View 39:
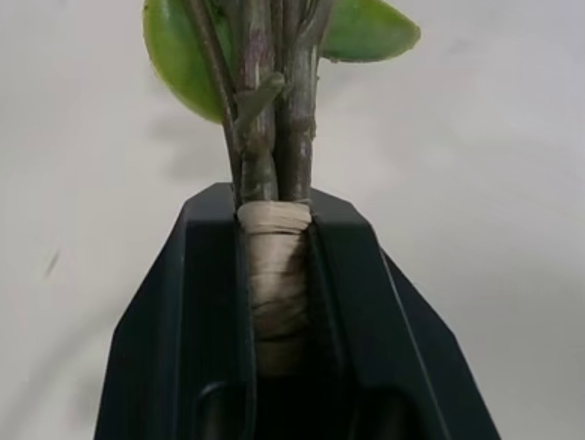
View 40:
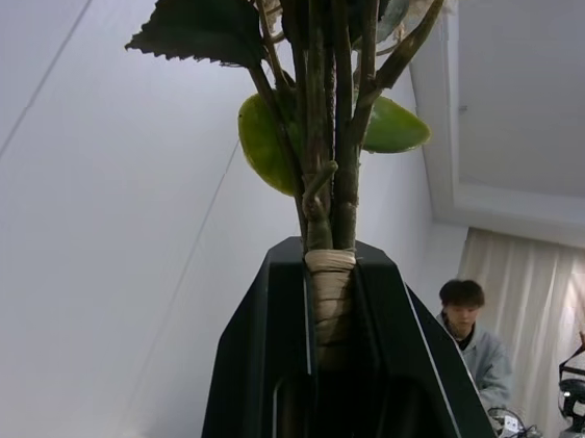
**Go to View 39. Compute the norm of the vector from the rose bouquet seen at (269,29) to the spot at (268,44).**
0.3 cm

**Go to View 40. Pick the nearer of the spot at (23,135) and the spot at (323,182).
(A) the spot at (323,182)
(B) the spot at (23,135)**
A

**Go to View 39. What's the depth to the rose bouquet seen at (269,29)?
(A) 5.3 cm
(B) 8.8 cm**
B

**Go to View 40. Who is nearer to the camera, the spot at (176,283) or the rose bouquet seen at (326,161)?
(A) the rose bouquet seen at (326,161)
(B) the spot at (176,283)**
A

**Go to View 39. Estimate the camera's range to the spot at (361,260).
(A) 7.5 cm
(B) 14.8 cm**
A

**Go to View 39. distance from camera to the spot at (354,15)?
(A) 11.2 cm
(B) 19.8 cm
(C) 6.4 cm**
A

